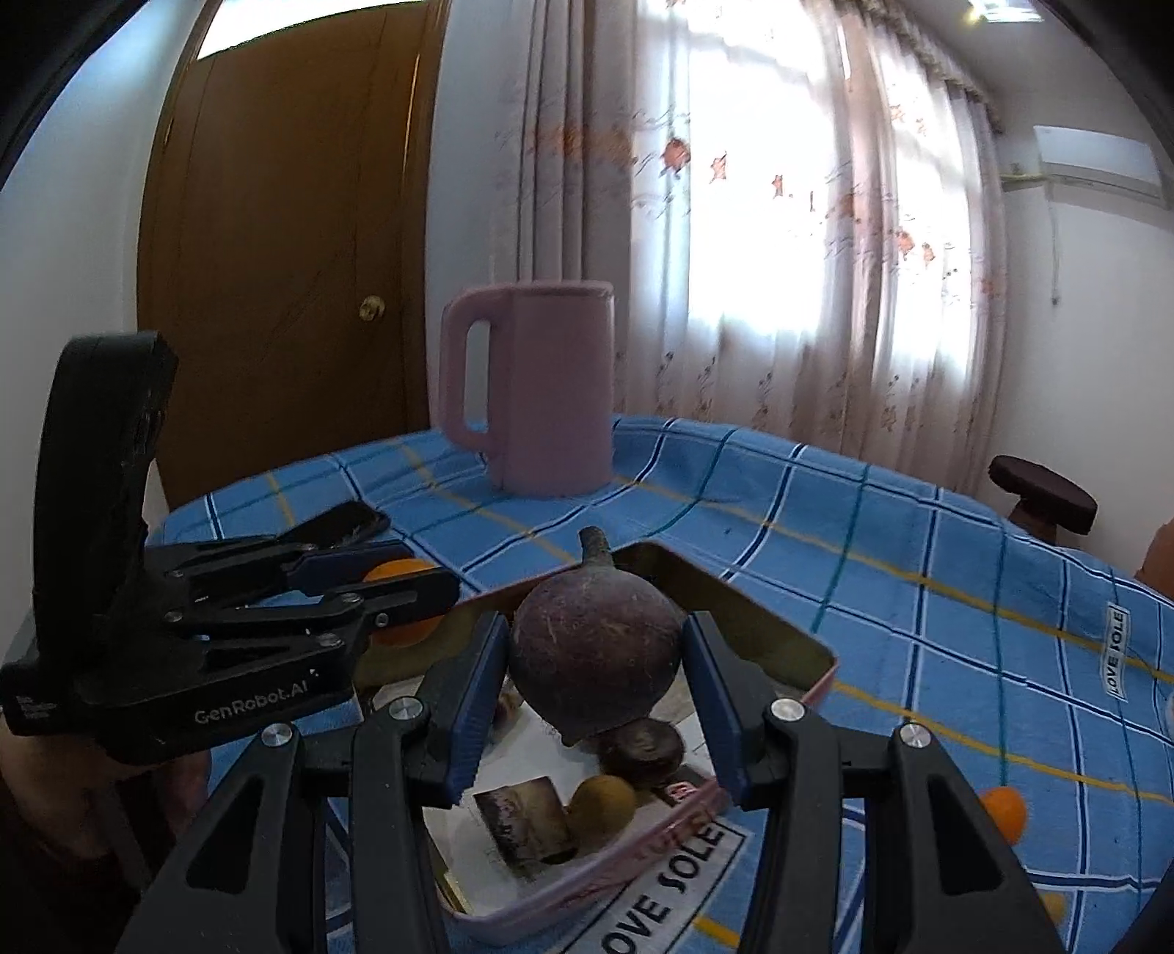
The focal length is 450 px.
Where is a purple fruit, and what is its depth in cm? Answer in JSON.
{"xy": [593, 637], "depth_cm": 10.4}
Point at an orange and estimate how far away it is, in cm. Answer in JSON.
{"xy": [409, 634], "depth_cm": 15.9}
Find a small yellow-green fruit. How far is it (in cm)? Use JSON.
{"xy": [601, 809], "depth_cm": 14.1}
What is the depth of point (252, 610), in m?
0.10
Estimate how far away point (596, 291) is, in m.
0.40
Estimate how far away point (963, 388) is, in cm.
145.9
